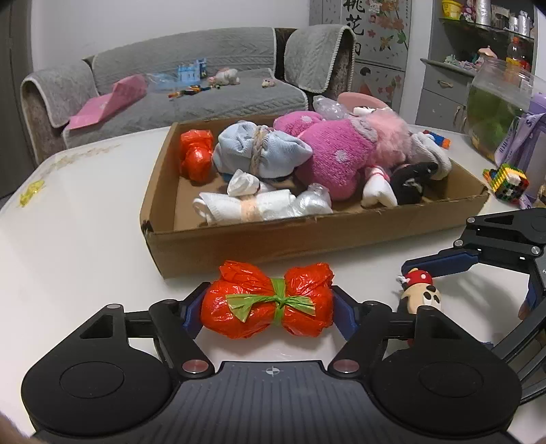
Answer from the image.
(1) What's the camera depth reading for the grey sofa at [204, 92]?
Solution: Roughly 103.0 cm
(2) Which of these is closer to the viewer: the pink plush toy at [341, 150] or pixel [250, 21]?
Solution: The pink plush toy at [341, 150]
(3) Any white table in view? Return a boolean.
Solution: True
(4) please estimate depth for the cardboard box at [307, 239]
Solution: Roughly 16.5 cm
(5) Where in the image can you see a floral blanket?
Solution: Can't see any floral blanket
